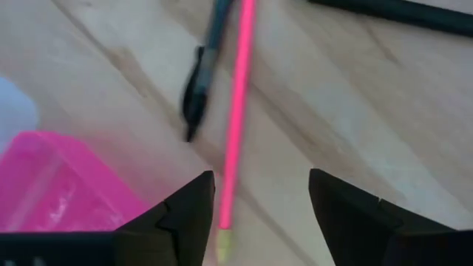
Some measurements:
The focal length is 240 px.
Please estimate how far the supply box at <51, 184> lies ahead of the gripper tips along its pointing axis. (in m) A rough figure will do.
0.04 m

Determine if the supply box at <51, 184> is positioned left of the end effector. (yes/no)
yes

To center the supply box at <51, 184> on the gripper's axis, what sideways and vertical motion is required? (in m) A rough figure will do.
0.13 m left, 0.03 m down

